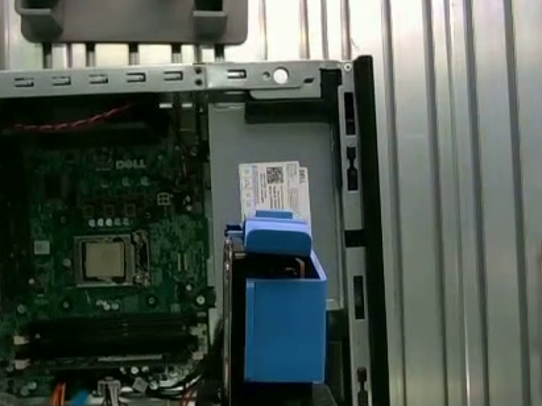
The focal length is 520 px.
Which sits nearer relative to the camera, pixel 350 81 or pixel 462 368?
pixel 350 81

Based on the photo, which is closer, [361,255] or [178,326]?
[361,255]

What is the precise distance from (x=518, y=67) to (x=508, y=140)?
71 mm

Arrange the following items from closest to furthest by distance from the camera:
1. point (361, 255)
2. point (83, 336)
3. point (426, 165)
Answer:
point (361, 255) → point (83, 336) → point (426, 165)

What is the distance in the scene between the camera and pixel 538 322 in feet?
1.671

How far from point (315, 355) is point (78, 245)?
0.361 m

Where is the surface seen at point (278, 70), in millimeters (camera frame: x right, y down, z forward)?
(4, -80, 314)

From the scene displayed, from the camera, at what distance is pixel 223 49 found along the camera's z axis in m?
0.480

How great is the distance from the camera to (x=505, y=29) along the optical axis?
1.674 ft

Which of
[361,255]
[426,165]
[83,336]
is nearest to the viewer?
[361,255]

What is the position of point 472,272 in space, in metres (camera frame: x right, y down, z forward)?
(0.189, 0.065, 0.503)

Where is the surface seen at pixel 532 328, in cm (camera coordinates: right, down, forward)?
(24.6, 11.9, 50.9)

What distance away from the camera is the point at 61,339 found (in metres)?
0.439

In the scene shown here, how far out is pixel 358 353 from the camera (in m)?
0.320

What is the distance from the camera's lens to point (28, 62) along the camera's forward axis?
461 mm

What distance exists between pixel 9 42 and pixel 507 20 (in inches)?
18.48

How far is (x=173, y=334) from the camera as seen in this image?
0.449m

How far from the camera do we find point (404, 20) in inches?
19.68

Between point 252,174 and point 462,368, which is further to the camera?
point 462,368

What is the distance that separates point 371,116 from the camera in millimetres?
320

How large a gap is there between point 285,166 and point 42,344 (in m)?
0.273

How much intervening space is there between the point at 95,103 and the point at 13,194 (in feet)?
0.514

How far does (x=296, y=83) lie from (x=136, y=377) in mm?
283
